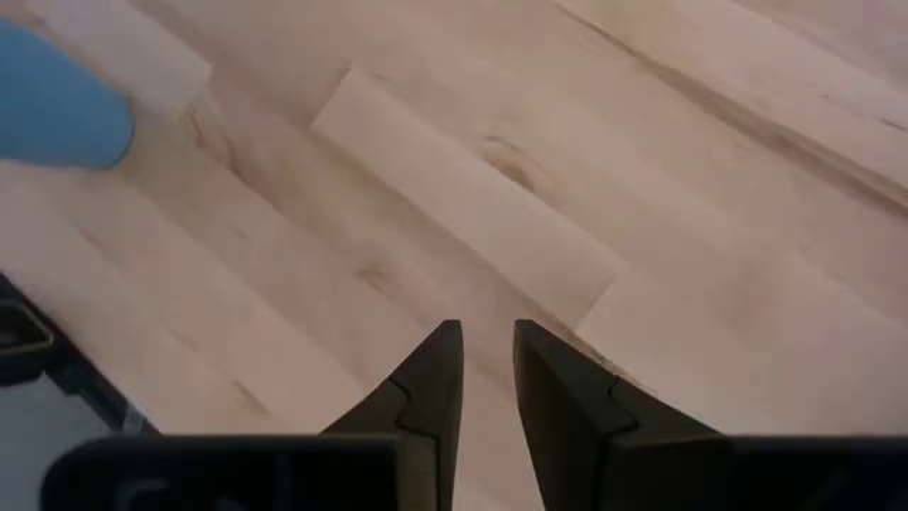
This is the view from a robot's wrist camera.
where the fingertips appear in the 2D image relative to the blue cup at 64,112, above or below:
below
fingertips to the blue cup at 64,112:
28.0 centimetres
